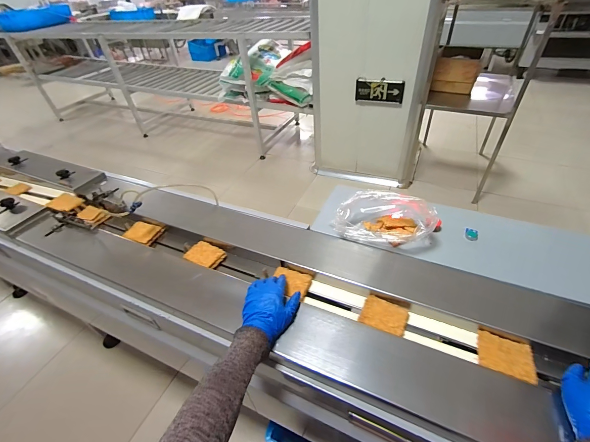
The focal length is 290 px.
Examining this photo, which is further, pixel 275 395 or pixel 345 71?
pixel 345 71

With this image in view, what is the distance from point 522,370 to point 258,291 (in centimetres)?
50.2

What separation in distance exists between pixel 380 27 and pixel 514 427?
1.910m

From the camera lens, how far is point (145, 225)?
869 millimetres

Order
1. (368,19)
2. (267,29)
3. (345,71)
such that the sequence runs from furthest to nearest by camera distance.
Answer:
(267,29) → (345,71) → (368,19)

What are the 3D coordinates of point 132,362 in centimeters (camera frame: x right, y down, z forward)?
(-85.8, 75.3, 156.9)

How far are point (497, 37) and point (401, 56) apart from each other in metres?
1.012

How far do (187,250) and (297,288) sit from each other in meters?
0.324

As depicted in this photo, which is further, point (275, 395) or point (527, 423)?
point (527, 423)

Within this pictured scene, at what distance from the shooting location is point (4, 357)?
1.497 meters

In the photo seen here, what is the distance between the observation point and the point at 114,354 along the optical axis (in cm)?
154.0

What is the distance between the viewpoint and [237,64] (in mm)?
2308

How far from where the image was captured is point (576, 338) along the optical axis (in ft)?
2.433

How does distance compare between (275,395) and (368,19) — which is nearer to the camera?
(275,395)

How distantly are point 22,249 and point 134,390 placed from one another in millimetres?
1049

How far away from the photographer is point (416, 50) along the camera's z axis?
1619mm

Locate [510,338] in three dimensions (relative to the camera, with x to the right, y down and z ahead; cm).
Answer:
(41.2, 22.5, 53.7)

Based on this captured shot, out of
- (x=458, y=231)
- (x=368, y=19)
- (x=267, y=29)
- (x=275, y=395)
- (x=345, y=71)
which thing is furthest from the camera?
(x=267, y=29)

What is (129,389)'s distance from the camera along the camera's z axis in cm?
155.1

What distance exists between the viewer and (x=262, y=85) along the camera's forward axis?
2275 mm

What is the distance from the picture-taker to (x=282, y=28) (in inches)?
89.71

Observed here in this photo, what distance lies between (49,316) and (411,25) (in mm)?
2505

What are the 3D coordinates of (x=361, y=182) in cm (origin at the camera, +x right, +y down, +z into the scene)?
(55.8, -32.0, 236.2)
